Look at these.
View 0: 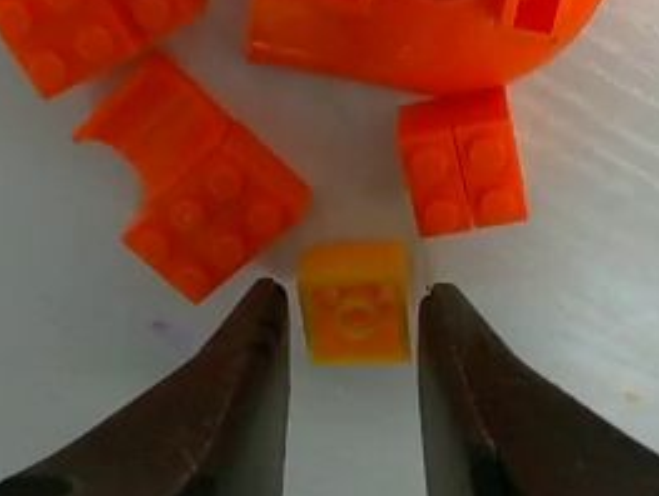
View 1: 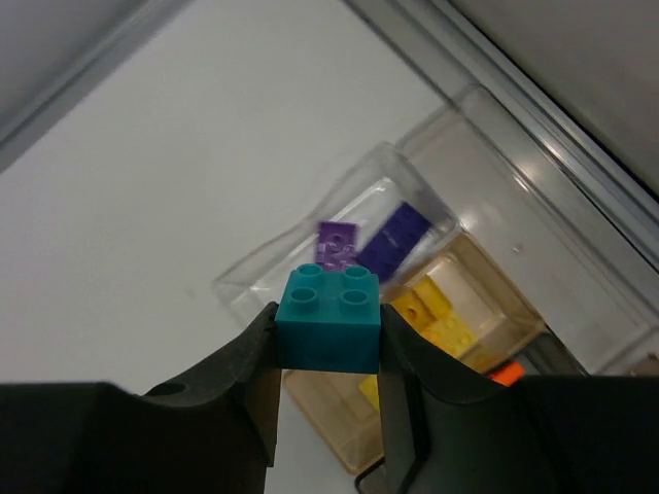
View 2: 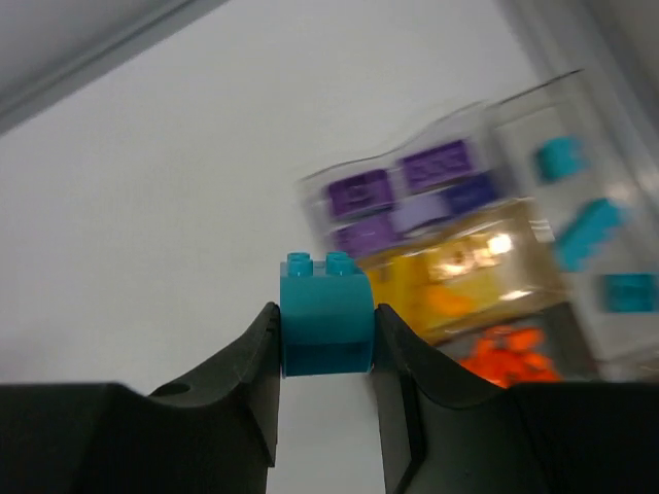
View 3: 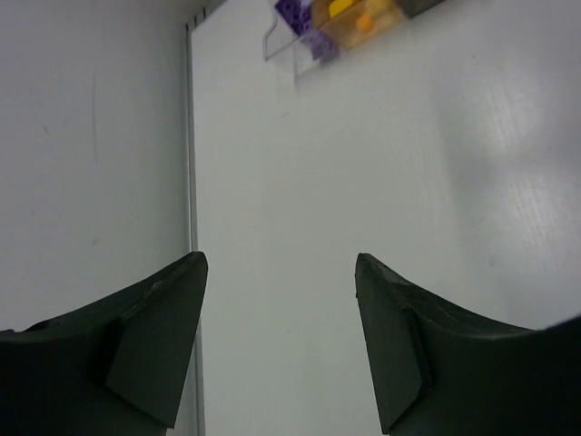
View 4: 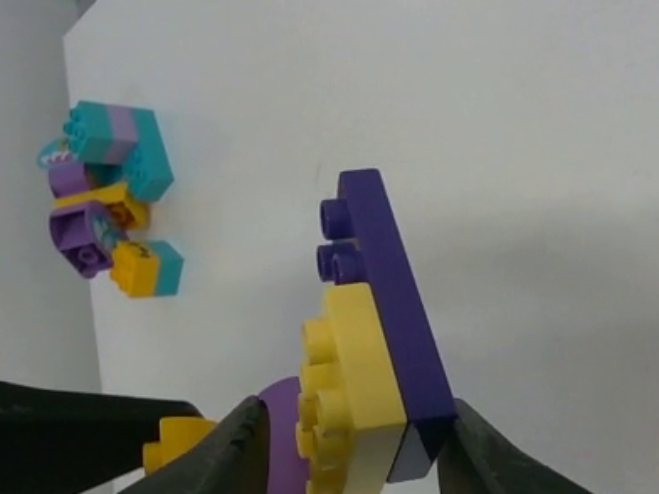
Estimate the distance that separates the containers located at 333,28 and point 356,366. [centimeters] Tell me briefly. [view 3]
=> Looks like 38.7 cm.
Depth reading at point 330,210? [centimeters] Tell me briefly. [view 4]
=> The depth is 15.7 cm.
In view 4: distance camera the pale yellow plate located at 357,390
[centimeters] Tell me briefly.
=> That's 12.0 cm.
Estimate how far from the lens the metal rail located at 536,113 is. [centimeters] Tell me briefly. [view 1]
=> That's 34.7 cm.
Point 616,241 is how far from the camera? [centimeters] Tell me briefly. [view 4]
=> It's roughly 24.6 cm from the lens.
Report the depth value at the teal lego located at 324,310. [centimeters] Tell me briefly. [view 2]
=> 13.4 cm.
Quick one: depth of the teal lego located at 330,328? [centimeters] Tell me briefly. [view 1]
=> It's 12.3 cm away.
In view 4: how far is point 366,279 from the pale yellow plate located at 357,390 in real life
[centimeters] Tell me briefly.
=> It's about 2.7 cm.
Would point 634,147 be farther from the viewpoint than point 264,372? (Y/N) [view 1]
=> Y
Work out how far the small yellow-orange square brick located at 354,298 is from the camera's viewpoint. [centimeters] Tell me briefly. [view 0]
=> I'd say 15.0 cm.
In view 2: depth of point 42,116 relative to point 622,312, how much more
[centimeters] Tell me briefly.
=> 14.9 cm, approximately.
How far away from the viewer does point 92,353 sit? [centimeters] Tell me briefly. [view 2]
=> Point 92,353 sits about 43.5 cm away.
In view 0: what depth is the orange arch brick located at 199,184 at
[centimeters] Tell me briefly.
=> 14.6 cm from the camera.
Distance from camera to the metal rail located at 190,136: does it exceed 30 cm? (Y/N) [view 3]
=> Y
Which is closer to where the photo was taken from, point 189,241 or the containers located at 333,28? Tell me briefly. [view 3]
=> Pretty sure it's the containers located at 333,28.
